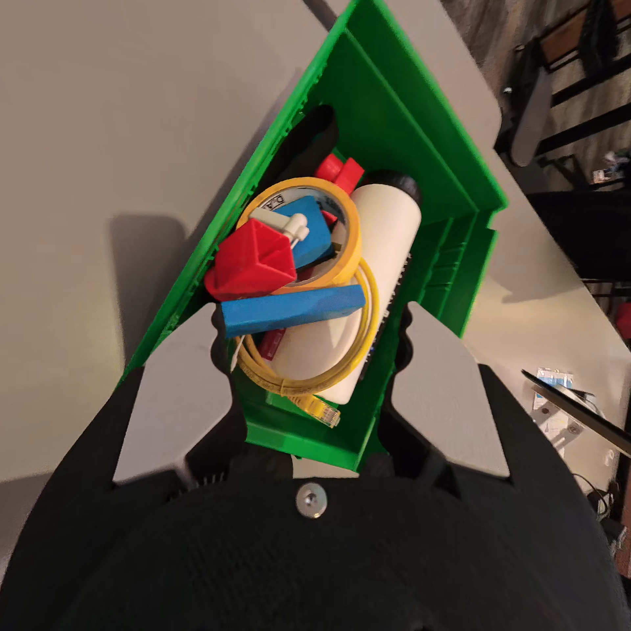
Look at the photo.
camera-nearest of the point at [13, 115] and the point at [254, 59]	The point at [13, 115].
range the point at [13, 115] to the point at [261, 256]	16.9 cm.
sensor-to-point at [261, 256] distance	17.4 cm.
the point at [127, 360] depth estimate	19.6 cm.
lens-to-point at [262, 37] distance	23.2 cm.
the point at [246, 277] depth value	15.2 cm.
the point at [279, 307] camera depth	15.3 cm.
